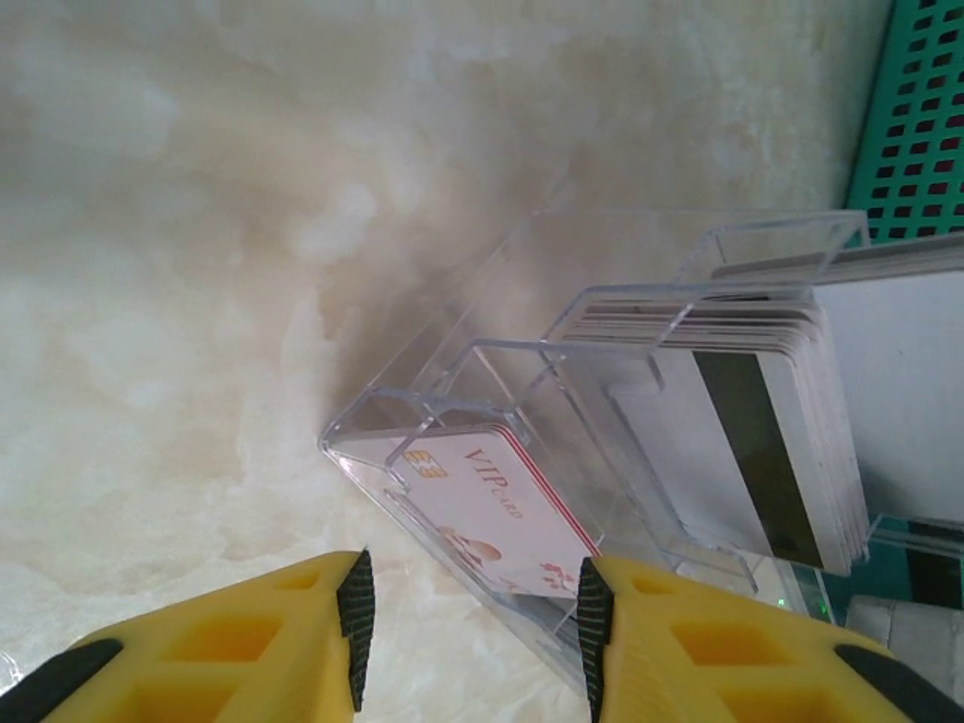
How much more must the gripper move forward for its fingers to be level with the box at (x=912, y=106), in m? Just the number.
0.26
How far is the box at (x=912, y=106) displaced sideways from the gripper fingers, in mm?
right by 222
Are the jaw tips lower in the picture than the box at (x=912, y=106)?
yes
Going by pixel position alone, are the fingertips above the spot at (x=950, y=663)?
yes
